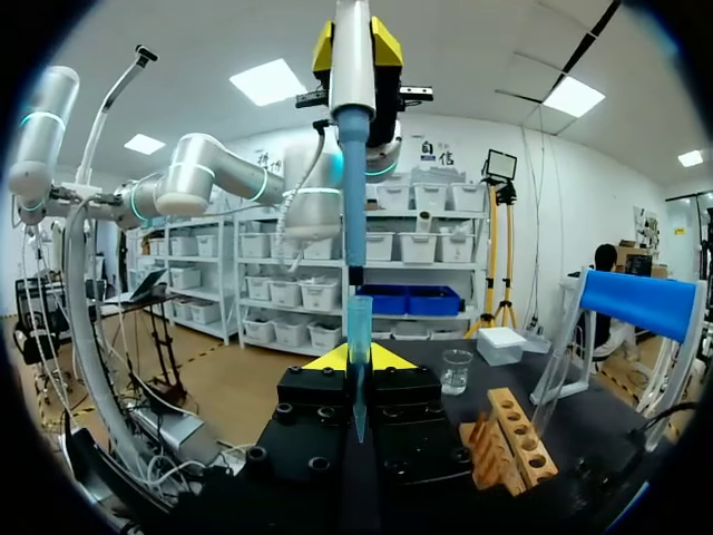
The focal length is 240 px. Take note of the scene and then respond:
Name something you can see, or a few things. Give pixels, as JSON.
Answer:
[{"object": "beaker", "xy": [456, 370]}]

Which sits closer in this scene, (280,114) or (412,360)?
(412,360)

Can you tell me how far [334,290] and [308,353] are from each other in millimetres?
703

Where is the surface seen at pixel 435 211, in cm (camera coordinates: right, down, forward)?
(60.1, -40.3, 182.8)

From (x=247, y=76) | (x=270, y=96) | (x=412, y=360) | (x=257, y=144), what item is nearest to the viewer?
(x=412, y=360)

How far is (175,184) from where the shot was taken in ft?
1.178

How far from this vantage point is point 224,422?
1.019m

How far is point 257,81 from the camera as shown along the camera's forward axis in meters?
1.554

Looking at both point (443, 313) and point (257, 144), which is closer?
point (443, 313)

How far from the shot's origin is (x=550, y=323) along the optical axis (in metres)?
2.078

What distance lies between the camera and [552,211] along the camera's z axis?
205.5 cm

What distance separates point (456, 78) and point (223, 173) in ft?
7.108

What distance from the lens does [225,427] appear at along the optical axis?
0.984 m

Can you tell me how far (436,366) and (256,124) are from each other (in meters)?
3.156

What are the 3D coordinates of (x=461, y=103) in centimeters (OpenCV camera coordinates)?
(106.6, -167.2, 192.0)

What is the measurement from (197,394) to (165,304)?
2135 mm

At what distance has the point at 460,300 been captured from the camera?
1.894m

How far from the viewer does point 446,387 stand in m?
0.412
